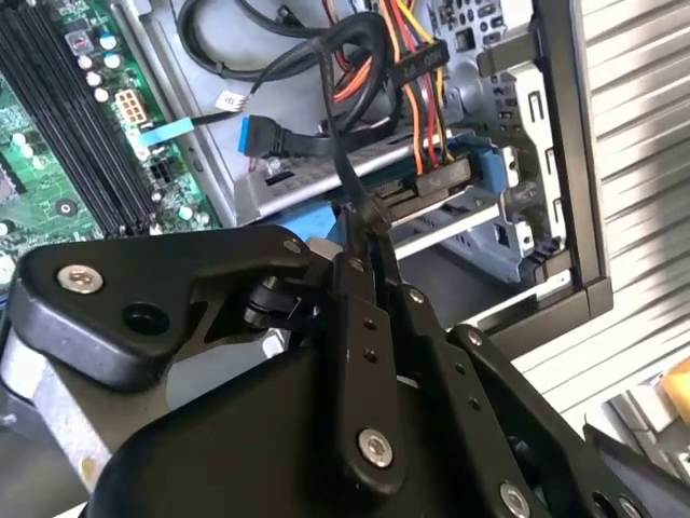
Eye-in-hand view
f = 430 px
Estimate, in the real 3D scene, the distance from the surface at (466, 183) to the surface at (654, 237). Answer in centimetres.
I get 36.3cm.
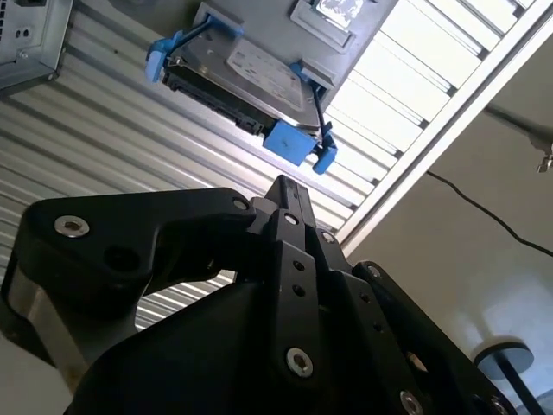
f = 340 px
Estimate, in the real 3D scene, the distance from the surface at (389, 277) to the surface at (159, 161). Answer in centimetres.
I get 31.9cm.
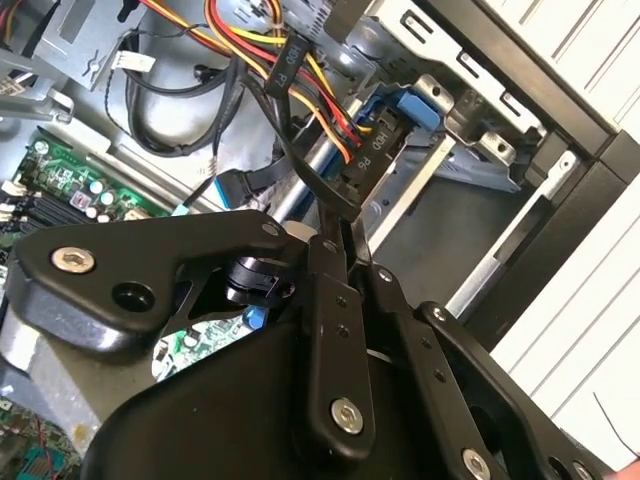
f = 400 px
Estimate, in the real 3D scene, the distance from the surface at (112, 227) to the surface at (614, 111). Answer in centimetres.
I get 40.3cm.
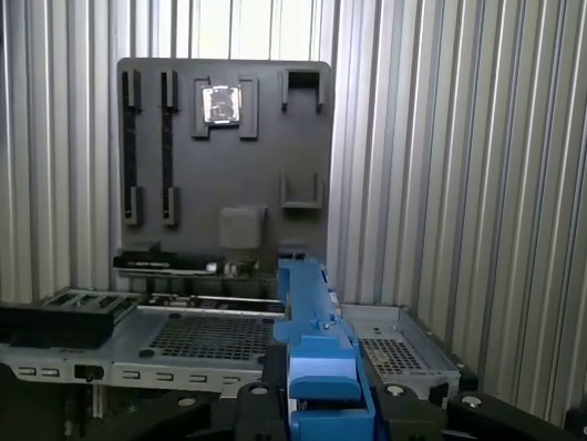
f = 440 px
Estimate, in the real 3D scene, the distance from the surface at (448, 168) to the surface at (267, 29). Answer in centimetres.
I get 22.6cm.
